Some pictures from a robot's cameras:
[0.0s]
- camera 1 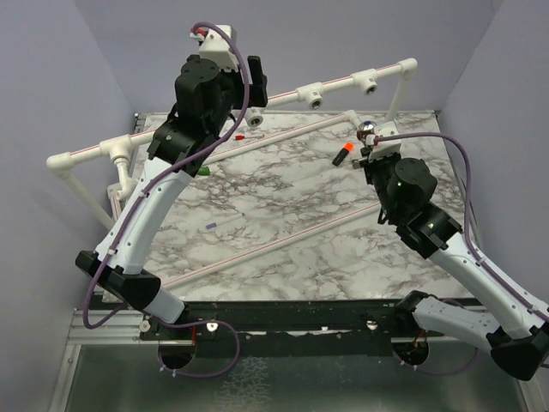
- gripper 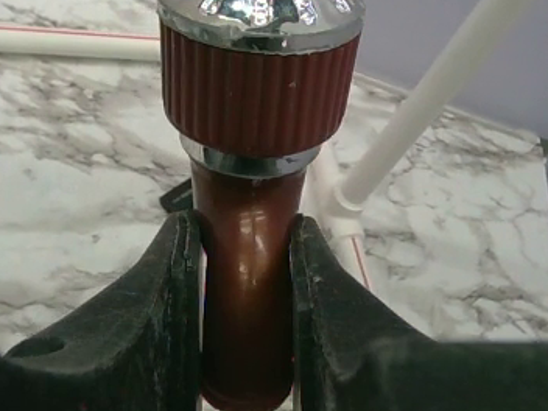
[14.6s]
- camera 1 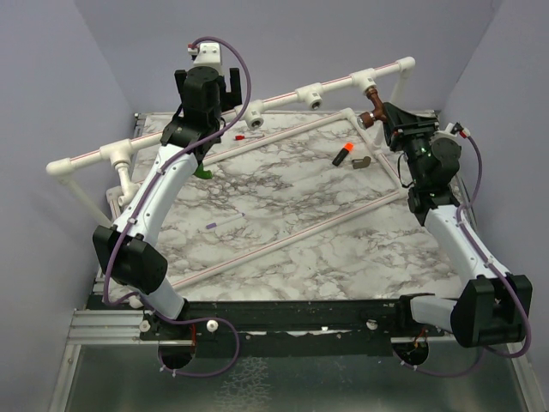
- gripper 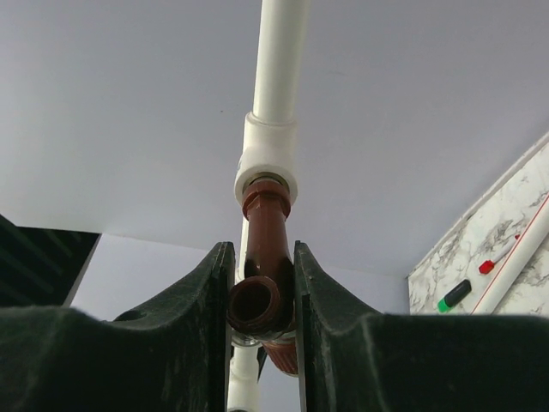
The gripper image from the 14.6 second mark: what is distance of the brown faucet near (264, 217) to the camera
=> That's 16.1 cm.
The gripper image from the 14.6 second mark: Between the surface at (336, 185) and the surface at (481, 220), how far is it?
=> 28.0 cm or so.
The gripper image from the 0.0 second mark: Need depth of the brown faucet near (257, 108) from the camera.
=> About 10.2 cm from the camera.
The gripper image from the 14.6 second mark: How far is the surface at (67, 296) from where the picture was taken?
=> The surface at (67, 296) sits about 260.4 cm away.
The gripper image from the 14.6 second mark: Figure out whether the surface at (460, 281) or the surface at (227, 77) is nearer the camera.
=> The surface at (227, 77) is nearer.
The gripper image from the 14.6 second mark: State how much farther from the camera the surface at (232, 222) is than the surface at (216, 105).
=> Around 31.6 cm deeper.
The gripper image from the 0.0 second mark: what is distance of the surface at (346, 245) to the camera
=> 54.3 cm from the camera.
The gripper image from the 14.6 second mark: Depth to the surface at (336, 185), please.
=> About 69.8 cm from the camera.
